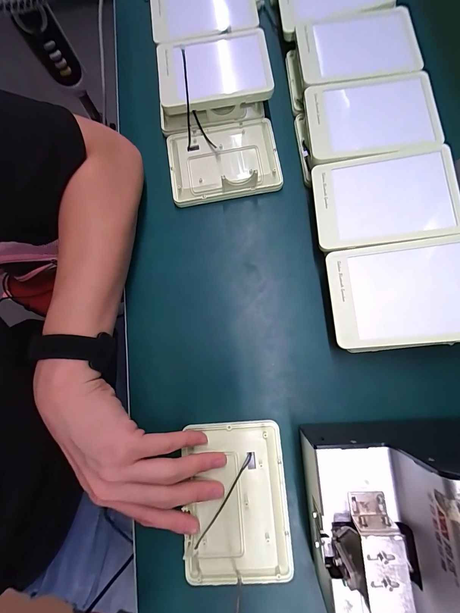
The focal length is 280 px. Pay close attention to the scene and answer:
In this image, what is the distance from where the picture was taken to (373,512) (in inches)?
7.85

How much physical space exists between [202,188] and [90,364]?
0.228 meters

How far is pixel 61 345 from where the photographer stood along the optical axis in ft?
0.815

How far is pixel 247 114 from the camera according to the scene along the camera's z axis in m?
0.364

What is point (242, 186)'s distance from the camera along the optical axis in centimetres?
33.2

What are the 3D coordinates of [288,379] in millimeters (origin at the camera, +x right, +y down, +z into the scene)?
(63, 77, 300)

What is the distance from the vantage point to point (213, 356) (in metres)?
0.307

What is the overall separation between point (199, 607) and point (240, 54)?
2.113ft

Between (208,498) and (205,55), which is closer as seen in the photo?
(208,498)

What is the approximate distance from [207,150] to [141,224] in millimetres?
122

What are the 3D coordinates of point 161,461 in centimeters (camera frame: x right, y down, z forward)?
(-5.9, 13.5, 24.5)

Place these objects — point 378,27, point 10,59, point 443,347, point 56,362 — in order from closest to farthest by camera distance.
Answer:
point 56,362 < point 443,347 < point 378,27 < point 10,59

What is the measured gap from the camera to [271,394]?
299 millimetres

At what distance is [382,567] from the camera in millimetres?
175

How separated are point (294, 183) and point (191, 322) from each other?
213 mm

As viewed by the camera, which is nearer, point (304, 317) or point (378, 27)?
point (304, 317)

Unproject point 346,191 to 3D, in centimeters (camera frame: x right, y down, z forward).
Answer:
(13.3, -13.1, 32.3)

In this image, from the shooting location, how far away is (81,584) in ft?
1.304

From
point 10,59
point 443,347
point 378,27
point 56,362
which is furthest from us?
point 10,59

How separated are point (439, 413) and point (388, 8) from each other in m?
0.469

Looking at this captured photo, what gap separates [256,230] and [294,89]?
0.197 meters

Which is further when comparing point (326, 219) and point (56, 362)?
point (326, 219)

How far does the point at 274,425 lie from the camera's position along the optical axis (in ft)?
0.936
